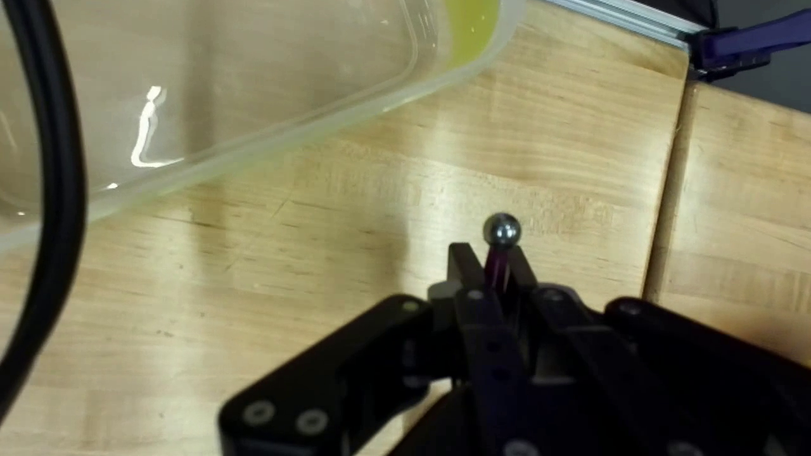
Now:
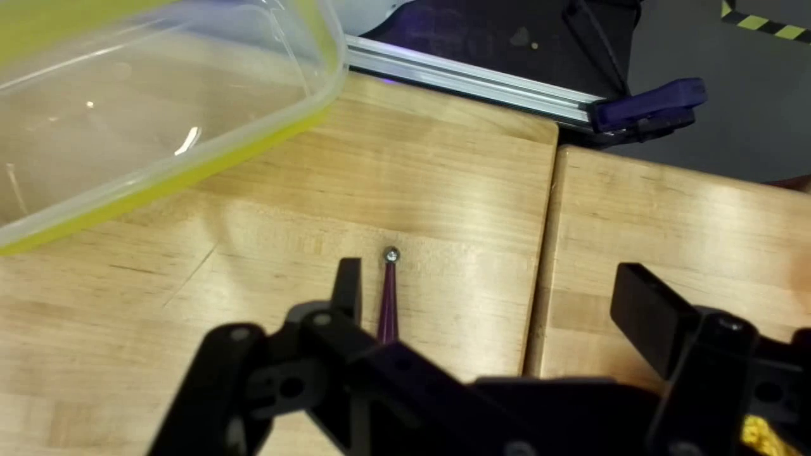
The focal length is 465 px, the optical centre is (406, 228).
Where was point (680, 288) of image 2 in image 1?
[796, 249]
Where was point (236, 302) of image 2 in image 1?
[317, 264]
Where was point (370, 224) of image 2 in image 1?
[477, 169]
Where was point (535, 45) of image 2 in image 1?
out of view
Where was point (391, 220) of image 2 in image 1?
[502, 165]
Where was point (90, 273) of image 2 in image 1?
[127, 225]
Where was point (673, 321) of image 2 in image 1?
on the gripper
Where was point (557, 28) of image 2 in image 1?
out of view
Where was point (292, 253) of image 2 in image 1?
[385, 204]
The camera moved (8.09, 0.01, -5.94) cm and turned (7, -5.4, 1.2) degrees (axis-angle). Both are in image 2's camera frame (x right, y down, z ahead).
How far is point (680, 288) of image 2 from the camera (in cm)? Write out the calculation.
Match in image 1: (796, 249)
Lens distortion: small
Without the rotation = (796, 249) rotated by (-7, 5.4, -1.2) degrees = (884, 302)
Shift in x = 884 - 680 = 204 px
Pixels from centre = 884 - 406 = 478 px
Depth = (focal length * move right - pixels from centre * move ahead) / shift = (465 * 8.09 - 478 * (-5.94)) / 204 = (3761.85 - (-2839.32)) / 204 = 6601.17 / 204 = 32.4 cm
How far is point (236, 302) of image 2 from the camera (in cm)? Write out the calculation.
Match in image 1: (317, 264)
Lens distortion: small
Without the rotation = (317, 264) rotated by (-7, 5.4, -1.2) degrees = (362, 323)
Shift in x = 362 - 236 = 126 px
Pixels from centre = 362 - 406 = -44 px
Depth = (focal length * move right - pixels from centre * move ahead) / shift = (465 * 8.09 - (-44) * (-5.94)) / 126 = (3761.85 - 261.36) / 126 = 3500.49 / 126 = 27.8 cm
